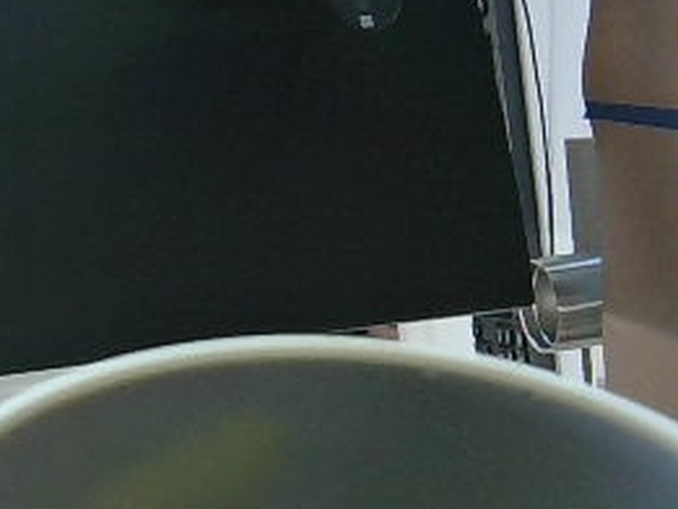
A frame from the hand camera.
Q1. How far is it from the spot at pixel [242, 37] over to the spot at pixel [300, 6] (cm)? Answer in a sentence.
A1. Measured point to point, the spot at pixel [242, 37] and the spot at pixel [300, 6] are 4.0 cm apart.

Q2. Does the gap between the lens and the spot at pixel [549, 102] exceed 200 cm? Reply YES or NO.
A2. NO

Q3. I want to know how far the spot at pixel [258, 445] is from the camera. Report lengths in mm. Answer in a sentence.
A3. In this image, the depth of the spot at pixel [258, 445] is roughly 144 mm.

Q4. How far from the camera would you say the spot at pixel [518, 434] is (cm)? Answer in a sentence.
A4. In camera coordinates, the spot at pixel [518, 434] has a depth of 14.4 cm.

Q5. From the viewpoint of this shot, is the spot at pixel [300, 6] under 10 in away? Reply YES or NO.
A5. NO

